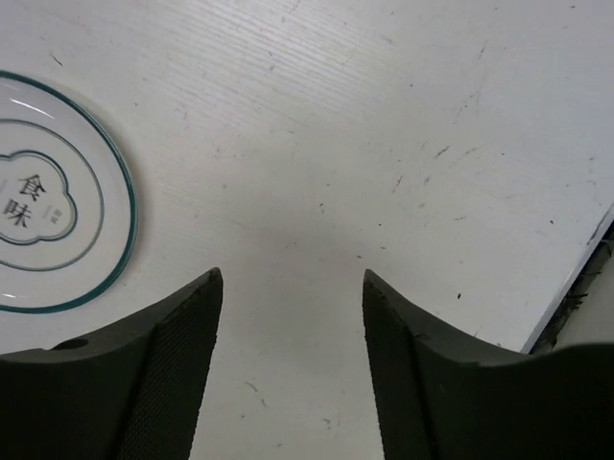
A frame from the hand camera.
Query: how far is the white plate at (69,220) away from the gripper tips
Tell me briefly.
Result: About 24.6 centimetres from the white plate.
